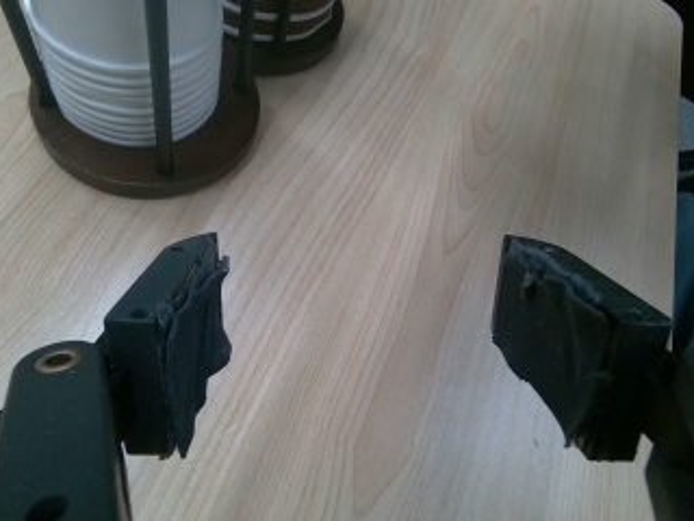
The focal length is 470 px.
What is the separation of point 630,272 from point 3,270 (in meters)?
0.309

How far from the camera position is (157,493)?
0.160 m

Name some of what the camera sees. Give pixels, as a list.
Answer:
- dark wire holder (146, 153)

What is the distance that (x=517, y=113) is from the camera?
1.012ft

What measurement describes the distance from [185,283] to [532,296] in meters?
0.067

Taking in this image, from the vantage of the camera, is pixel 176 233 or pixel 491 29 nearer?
pixel 176 233

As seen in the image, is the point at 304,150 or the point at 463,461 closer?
the point at 463,461

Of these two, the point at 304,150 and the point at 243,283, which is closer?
the point at 243,283

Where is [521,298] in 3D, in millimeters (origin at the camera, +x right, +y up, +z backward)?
(36, -8, -100)

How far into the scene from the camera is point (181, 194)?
0.214 meters

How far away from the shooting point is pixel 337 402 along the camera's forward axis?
0.634ft

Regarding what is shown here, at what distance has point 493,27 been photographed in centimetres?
34.6

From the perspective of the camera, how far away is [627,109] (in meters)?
0.343

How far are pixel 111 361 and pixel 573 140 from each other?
12.42 inches

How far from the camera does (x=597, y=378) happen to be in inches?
3.08

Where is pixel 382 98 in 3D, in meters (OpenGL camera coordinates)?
(0.021, 0.096, -0.282)

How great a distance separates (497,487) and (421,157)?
0.168m

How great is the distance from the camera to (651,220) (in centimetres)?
29.6
